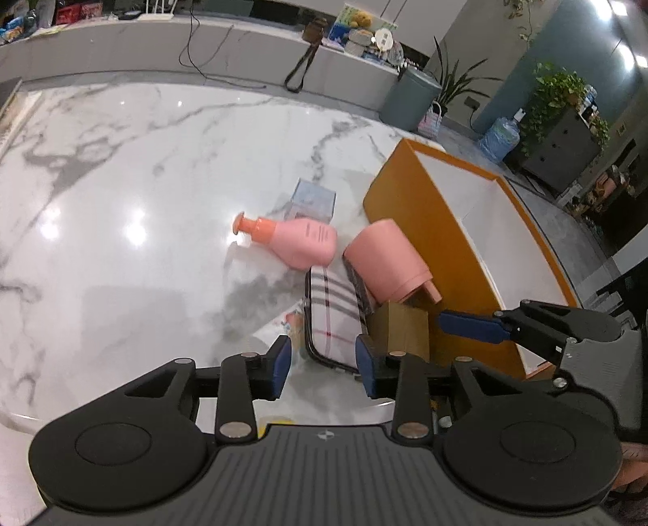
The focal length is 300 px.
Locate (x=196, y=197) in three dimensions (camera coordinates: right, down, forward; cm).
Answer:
(-14.6, -8.2, 31.5)

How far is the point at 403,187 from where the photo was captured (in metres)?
0.338

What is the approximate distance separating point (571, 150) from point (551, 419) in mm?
3534

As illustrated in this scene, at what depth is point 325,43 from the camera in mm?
1404

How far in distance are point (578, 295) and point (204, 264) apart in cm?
239.3

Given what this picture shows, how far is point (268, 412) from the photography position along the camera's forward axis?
0.729 feet

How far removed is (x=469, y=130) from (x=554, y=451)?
9.465ft

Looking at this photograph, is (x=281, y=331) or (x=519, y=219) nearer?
(x=281, y=331)

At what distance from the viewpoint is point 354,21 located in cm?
137.3

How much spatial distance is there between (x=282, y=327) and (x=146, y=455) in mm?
194

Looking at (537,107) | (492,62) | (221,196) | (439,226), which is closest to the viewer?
(439,226)

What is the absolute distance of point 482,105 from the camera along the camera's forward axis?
210.3cm

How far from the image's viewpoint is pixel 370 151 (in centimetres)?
52.9

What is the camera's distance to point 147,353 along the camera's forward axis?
20.8 cm

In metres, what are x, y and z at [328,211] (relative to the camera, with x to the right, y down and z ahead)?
(0.003, -0.060, 0.312)

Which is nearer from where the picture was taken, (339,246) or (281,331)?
(281,331)

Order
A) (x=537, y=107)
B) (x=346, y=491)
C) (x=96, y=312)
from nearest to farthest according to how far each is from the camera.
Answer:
(x=346, y=491)
(x=96, y=312)
(x=537, y=107)

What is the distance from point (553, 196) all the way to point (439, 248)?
3.764 meters

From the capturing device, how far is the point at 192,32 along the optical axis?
1088 millimetres

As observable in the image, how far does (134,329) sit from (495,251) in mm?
499

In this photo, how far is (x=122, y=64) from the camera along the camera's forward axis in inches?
42.42

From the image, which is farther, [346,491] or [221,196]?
[221,196]

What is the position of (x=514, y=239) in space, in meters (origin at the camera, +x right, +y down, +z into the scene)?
(0.294, -0.047, 0.406)
